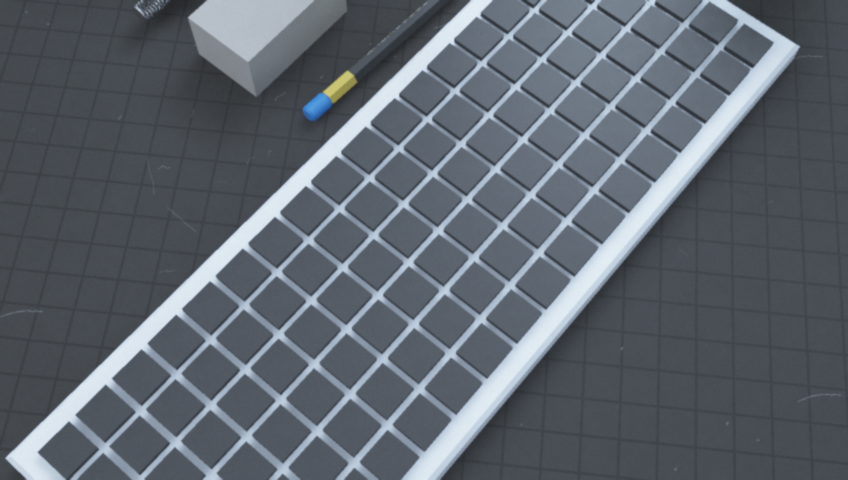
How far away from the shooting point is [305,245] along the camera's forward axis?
45.5 cm

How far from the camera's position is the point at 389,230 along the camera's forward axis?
455 millimetres

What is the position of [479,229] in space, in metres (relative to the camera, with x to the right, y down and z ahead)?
(0.023, -0.004, 0.456)

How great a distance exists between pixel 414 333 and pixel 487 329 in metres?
0.03

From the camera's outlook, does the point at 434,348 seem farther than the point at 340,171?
No

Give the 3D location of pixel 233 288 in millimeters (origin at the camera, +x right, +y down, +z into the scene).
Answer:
(-77, 20, 444)

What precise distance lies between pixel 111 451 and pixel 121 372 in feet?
0.10

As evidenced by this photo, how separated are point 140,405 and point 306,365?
66 millimetres

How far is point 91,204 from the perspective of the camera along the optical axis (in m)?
0.48

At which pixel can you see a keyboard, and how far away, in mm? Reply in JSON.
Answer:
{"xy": [422, 251], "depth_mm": 451}

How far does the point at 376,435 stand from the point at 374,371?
0.084 feet

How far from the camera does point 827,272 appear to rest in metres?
0.47

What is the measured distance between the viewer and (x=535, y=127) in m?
0.48

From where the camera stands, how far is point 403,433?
420mm

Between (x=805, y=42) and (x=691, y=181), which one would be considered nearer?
(x=691, y=181)

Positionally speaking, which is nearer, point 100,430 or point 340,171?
point 100,430

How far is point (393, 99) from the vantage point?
0.48 metres

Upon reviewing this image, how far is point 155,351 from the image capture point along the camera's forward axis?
17.11 inches
